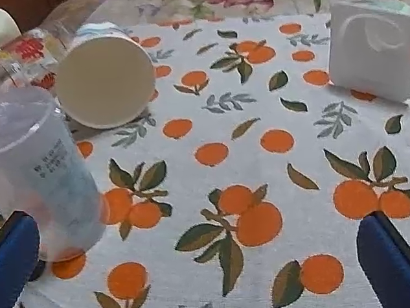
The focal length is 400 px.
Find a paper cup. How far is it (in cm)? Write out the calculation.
Location: (107, 84)
Edge pixels: (65, 54), (148, 105)
Apparent size = √((148 − 65)² + (105 − 54)²) = 97 px
True size ≈ 7.0 cm
Distance from the camera = focal length × true size / apparent size = 400 × 7.0 / 97 = 28.9 cm
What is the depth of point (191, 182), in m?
0.23
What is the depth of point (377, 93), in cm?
26.0
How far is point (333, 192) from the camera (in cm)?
20.5
